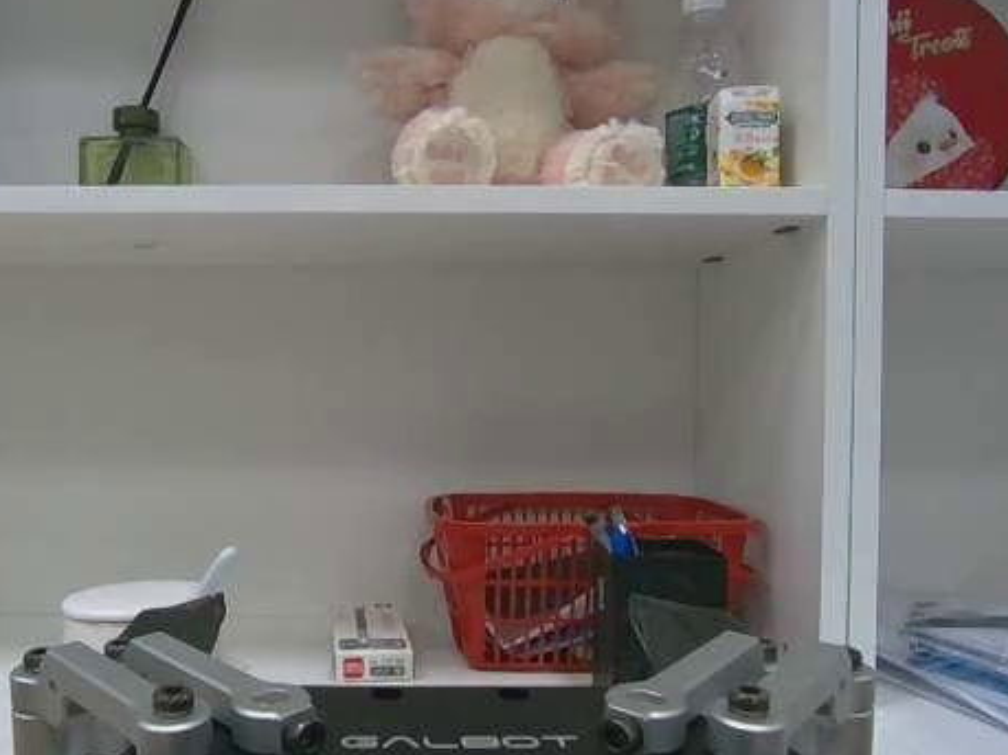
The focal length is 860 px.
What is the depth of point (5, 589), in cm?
78.3
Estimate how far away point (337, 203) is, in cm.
53.2
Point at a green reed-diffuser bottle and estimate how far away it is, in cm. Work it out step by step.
Pixel: (161, 161)
Edge pixels: (79, 146), (182, 144)
Span in the image = √((182 - 79)² + (146 - 144)²) = 103 px
True span ≈ 8.9 cm
Depth = focal length × true span / span in the image = 860 × 8.9 / 103 = 74.3 cm
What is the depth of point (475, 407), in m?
0.779
